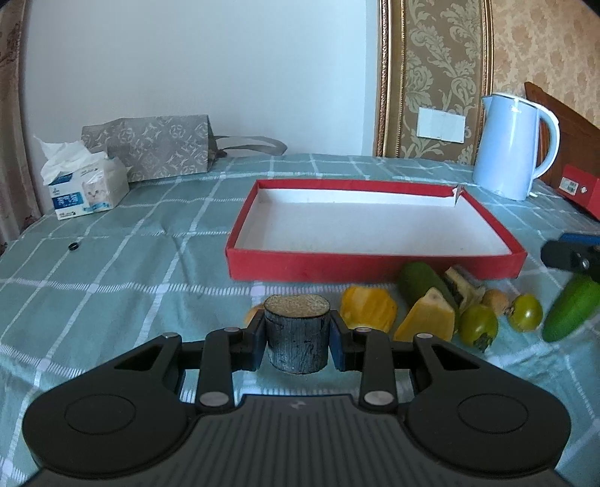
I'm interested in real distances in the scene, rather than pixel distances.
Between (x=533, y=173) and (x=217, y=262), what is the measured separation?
2.207ft

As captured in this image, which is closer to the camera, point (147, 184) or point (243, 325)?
point (243, 325)

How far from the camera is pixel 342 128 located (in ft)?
2.557

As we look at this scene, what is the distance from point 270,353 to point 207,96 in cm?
78.4

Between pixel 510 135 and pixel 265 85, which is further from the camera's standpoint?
pixel 265 85

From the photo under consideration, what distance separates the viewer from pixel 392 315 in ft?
0.651

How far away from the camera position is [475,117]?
2.238 feet

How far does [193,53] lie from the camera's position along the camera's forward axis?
61.8cm

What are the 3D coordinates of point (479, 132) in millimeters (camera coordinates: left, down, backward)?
(-585, -378, -708)

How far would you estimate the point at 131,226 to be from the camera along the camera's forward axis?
34.2 centimetres

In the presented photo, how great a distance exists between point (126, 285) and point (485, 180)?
0.678 meters

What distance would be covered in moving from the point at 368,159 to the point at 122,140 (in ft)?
1.815

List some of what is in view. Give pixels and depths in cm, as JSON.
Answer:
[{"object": "small brown fruit", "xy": [495, 299], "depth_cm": 19.8}, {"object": "yellow wedge", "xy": [428, 322], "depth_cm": 16.0}, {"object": "dark stub", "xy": [297, 333], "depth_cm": 12.6}, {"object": "green cucumber", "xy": [422, 279], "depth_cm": 21.2}, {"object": "cloth", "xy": [113, 270], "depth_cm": 25.8}, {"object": "cut dark chunk", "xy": [463, 287], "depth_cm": 20.3}]

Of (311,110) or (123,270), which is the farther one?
(311,110)

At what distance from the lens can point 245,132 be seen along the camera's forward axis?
0.762 meters

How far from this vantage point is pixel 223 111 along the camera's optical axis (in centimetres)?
72.2

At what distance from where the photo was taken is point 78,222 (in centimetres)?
35.8

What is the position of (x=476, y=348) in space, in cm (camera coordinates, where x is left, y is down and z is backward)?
(-13.8, 7.6, -17.5)
